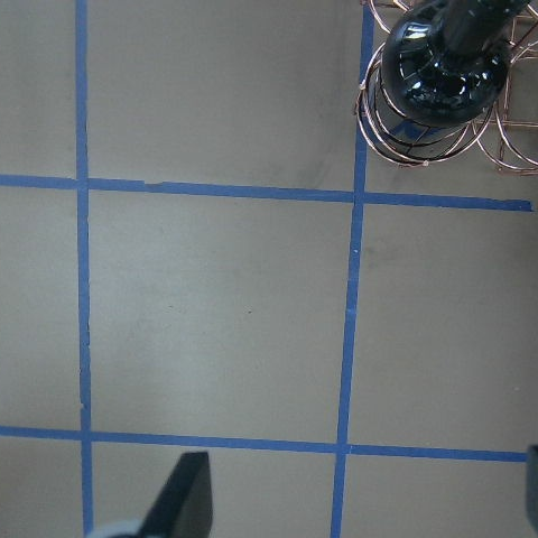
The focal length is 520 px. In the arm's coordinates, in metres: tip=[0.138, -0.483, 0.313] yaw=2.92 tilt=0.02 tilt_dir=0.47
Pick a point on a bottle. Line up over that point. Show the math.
Bottle: pixel (447, 50)
Going straight down, the gripper lands at: (344, 298)
Error right in the picture ≈ 0.048 m
Error up in the picture ≈ 0.154 m
Picture right, in the arm's axes = (cos(yaw), sin(yaw)) = (cos(2.92), sin(2.92)) = (-0.976, 0.220)
Picture up, in the arm's axes = (-sin(yaw), cos(yaw)) = (-0.220, -0.976)
Move = error right · picture right + error up · picture up = 0.048 · (-0.976, 0.220) + 0.154 · (-0.220, -0.976) = (-0.081, -0.140) m
Goal = tip + move = (0.138, -0.483) + (-0.081, -0.140) = (0.057, -0.623) m
Distance to move = √((-0.081)² + (-0.140)²) = 0.162 m
Lined up to begin with (within 0.02 m)? 0.162 ≥ 0.02, so no
